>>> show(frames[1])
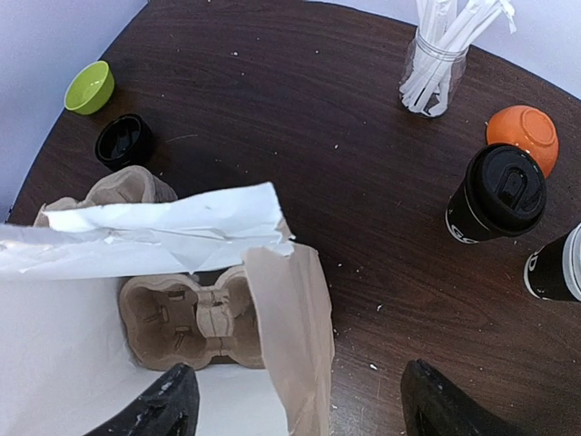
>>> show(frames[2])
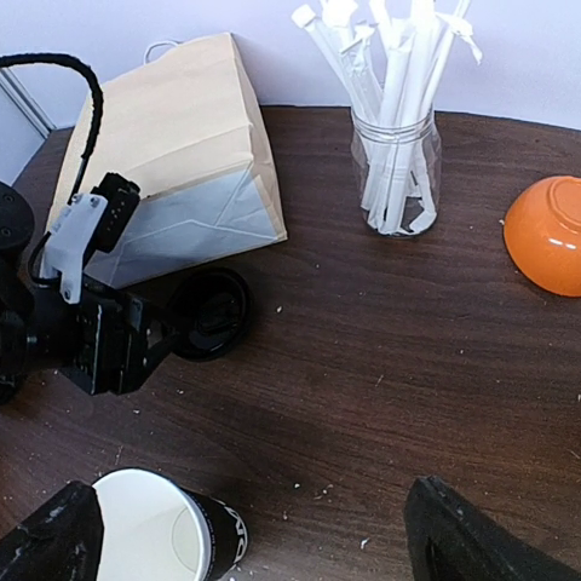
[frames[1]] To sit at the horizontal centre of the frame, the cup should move left.
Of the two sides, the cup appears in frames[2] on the left.
